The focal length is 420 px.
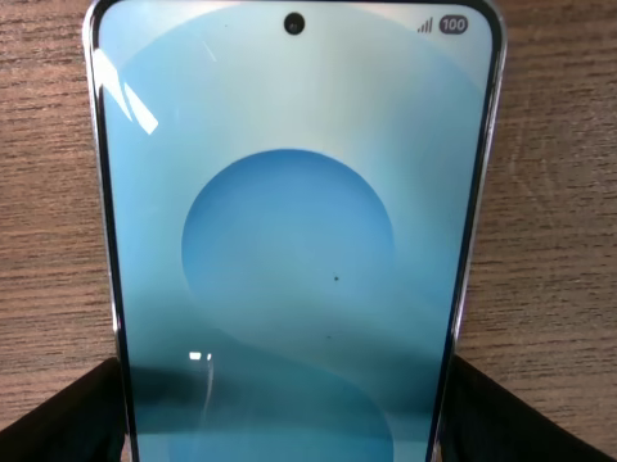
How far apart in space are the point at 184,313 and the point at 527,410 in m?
0.062

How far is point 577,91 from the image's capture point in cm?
8.4

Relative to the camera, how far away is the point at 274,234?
0.252 feet

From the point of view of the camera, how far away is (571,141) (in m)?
0.087

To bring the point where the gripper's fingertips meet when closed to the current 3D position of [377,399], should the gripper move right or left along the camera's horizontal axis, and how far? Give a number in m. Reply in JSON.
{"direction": "right", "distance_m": 0.021}

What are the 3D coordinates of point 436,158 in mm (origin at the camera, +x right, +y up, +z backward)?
(23, 13, -76)

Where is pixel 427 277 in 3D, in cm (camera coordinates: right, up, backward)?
(2.3, -0.9, -8.2)

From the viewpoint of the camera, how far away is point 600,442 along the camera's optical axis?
0.109 meters

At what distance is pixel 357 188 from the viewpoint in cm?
7.6

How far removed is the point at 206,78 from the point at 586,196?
0.080 meters

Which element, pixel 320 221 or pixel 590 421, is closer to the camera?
pixel 320 221

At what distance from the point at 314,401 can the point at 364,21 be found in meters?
0.073

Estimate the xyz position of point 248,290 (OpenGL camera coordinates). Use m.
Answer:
(-0.012, -0.011, -0.079)

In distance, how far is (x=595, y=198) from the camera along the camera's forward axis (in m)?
0.090

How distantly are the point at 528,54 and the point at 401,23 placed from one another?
0.029 meters

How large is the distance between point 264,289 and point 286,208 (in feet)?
0.053

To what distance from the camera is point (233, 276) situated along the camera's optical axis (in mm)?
78

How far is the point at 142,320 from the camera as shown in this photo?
0.080 m

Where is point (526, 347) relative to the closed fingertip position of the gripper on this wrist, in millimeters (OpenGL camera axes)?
(58, 7, -5)

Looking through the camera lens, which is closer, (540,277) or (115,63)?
(115,63)

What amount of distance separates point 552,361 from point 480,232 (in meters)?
0.038

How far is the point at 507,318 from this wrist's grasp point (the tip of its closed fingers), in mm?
54

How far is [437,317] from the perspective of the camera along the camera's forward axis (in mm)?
85

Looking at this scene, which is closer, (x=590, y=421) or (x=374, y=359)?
(x=374, y=359)
